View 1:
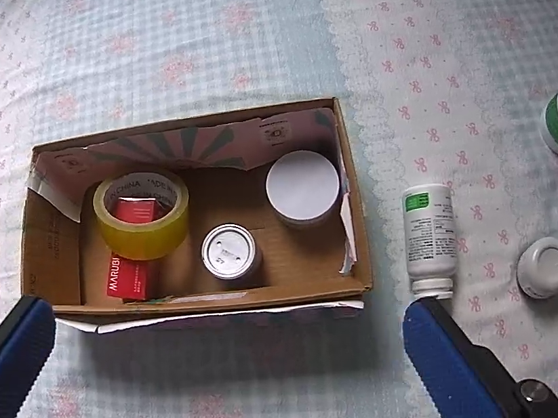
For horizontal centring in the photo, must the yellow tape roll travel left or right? right
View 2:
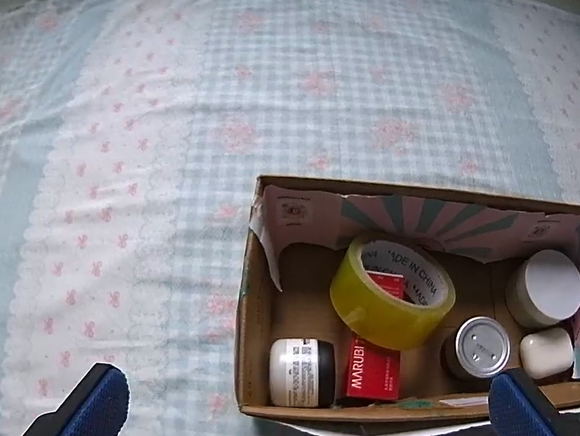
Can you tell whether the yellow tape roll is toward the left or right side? right
